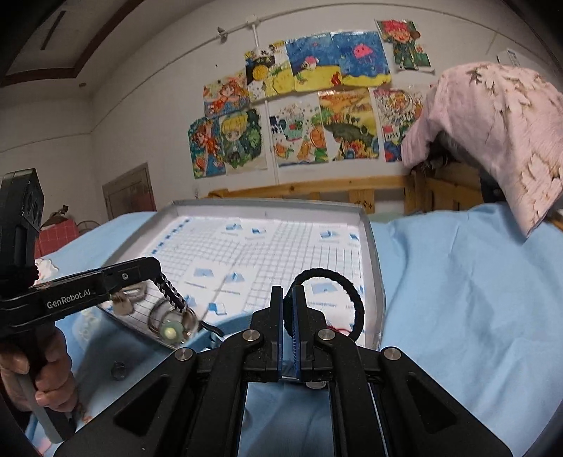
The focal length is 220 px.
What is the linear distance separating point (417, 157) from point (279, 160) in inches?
25.81

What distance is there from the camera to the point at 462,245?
194mm

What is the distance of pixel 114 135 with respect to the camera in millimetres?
1369

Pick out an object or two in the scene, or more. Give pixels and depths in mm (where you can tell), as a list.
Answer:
- black hair tie (352, 299)
- light blue bedsheet (457, 299): 138 mm
- small ring (117, 369)

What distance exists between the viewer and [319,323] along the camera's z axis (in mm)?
88

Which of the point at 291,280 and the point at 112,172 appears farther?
the point at 112,172

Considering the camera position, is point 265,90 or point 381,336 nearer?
point 381,336

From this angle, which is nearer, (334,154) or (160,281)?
(160,281)

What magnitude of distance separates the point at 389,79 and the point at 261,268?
1071mm

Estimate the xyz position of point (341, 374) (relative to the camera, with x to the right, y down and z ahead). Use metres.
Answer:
(0.017, 0.041, 0.054)

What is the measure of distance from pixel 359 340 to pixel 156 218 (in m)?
0.37

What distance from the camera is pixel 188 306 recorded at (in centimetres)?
20.9

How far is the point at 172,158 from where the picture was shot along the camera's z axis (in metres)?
1.24

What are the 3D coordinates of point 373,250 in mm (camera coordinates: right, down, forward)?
(98, 14, 222)

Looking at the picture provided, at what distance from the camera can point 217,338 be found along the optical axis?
0.13 meters

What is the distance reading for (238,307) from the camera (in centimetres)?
20.5

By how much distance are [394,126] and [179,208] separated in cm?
96.6

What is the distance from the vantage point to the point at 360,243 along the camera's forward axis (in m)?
0.27
